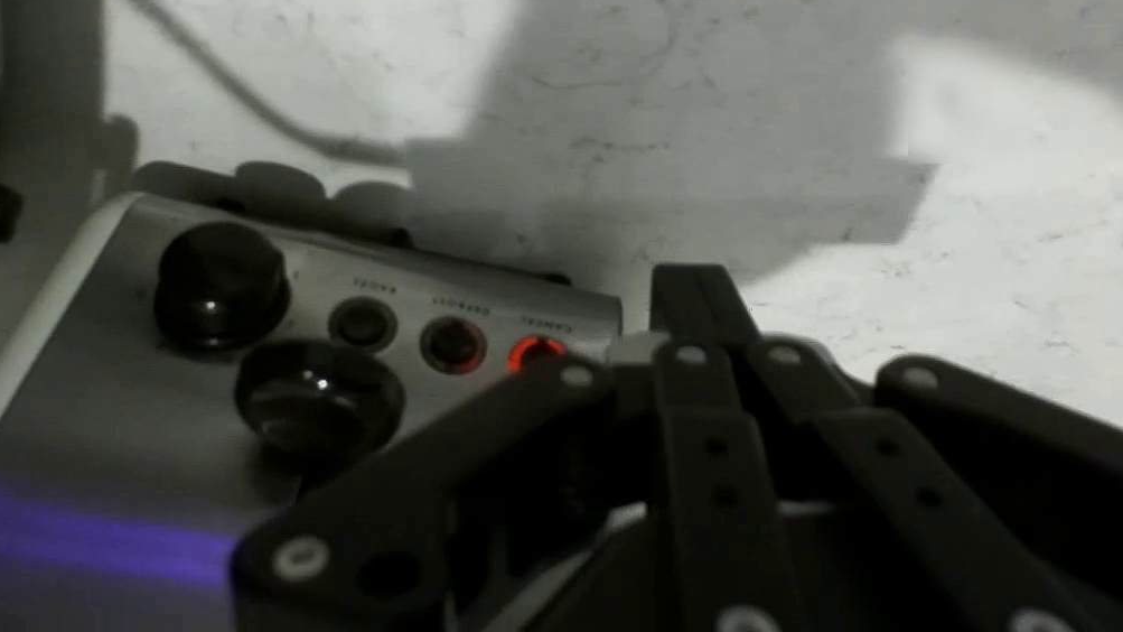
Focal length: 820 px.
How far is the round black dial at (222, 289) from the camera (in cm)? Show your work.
Physical size: about 3.0 cm
Endpoints: (222, 222), (222, 353)
Size in pixels = 353 - 222 = 131 px
Distance from the camera = focal length * physical size / size in pixels = 820 * 3.0 / 131 = 18.8 cm
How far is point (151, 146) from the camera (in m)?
0.230
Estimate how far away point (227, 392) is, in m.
0.181
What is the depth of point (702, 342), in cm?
13.3
